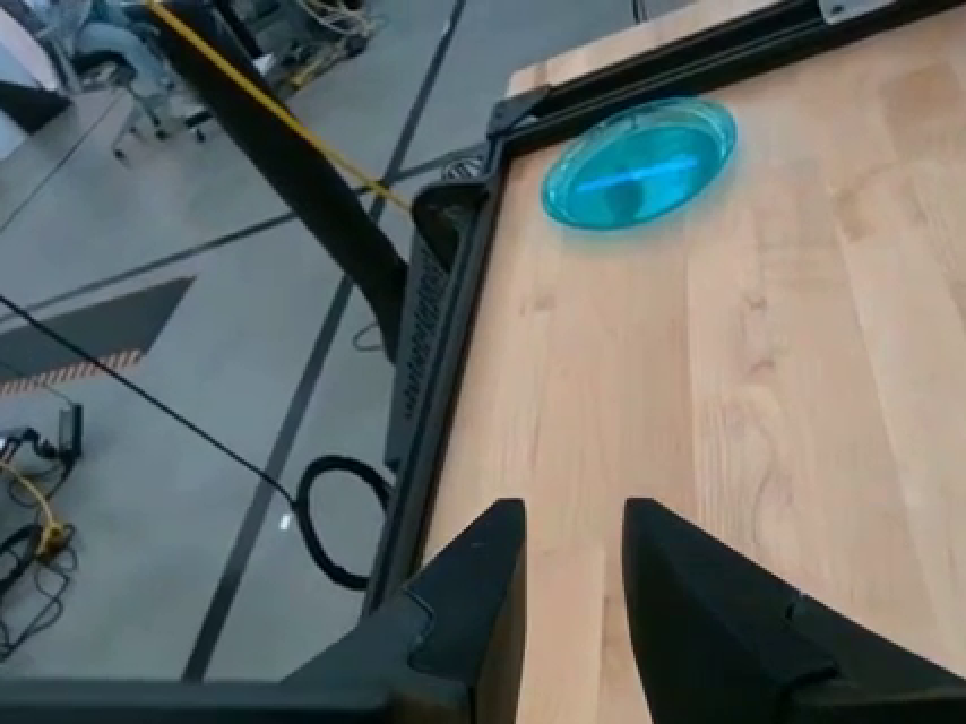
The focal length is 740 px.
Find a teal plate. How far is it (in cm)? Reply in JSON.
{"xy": [639, 166], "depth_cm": 58.4}
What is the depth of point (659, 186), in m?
0.556
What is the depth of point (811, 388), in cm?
39.0
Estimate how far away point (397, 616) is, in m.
0.069
